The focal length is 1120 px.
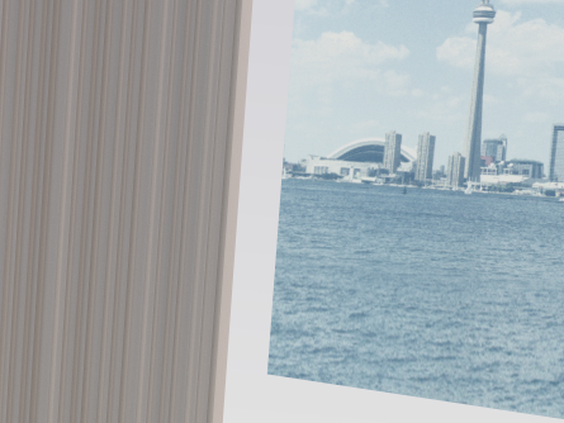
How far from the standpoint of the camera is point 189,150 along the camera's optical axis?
8.57 ft

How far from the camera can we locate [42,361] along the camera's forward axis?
260cm

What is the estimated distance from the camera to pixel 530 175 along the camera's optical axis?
3136 cm

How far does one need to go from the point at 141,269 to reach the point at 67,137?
1.16ft

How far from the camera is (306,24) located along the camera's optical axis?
111 ft

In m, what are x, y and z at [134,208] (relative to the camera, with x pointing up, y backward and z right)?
(0.01, -2.60, -0.34)

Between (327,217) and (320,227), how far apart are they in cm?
39

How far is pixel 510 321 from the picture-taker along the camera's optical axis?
31546 mm

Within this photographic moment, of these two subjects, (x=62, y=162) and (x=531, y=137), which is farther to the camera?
(x=531, y=137)

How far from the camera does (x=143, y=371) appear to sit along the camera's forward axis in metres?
2.62

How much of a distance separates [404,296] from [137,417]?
30.3 m

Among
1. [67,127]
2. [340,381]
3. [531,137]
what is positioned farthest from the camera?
[340,381]

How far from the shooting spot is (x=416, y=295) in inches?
1281

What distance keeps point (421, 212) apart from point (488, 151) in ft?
8.32

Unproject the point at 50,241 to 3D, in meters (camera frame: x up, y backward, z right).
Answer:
(-0.07, -2.59, -0.54)

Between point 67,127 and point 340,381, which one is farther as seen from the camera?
point 340,381

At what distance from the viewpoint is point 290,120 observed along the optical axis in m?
33.9

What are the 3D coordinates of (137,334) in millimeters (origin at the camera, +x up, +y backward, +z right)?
(-293, -2644, -343)

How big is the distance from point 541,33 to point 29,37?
30003mm

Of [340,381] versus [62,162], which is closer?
[62,162]

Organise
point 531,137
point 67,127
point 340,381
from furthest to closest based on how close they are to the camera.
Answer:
point 340,381
point 531,137
point 67,127

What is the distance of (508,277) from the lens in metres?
31.6

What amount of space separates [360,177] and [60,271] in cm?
3070
